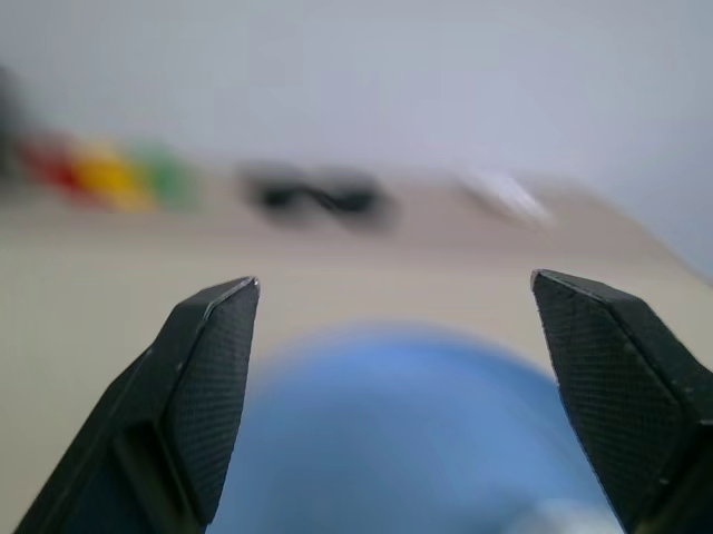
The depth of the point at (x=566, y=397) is 8.6 cm.
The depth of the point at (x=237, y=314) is 8.7 cm.
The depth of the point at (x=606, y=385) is 7.2 cm.
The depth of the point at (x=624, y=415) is 6.8 cm.
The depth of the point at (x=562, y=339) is 8.9 cm.
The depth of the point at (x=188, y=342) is 6.7 cm.
